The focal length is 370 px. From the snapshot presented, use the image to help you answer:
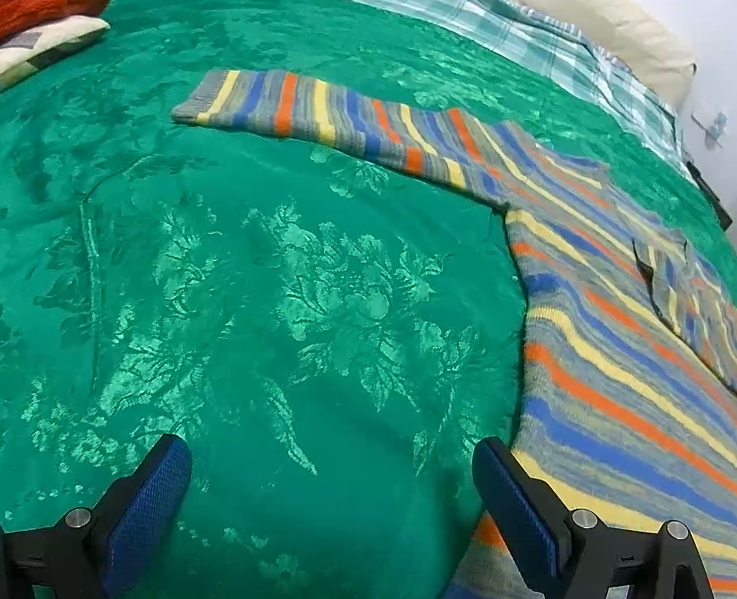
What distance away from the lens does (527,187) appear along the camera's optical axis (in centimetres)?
26.1

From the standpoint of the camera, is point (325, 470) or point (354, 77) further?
point (354, 77)

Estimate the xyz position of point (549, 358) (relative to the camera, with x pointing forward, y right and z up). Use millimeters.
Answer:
(166, 89, -27)

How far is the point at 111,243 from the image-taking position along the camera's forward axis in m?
0.143

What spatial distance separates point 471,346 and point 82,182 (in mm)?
225

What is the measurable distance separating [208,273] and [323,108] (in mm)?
169

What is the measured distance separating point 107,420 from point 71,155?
7.25 inches

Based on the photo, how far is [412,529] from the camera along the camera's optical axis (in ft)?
0.364

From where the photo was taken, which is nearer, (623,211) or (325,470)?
(325,470)

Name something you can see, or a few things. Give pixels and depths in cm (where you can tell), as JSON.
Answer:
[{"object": "striped knit sweater", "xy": [631, 371], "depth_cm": 18.4}, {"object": "checked sheet", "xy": [455, 2]}, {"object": "bed", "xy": [274, 311], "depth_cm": 14.6}]

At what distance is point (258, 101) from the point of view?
23.4cm

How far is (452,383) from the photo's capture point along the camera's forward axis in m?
0.149

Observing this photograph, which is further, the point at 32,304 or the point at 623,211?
the point at 623,211

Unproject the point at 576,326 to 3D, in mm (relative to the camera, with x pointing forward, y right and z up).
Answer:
(188, 117, -12)

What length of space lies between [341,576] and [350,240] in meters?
0.144

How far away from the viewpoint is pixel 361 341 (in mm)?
149

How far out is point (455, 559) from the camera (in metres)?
0.107

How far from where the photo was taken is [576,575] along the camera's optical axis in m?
0.049
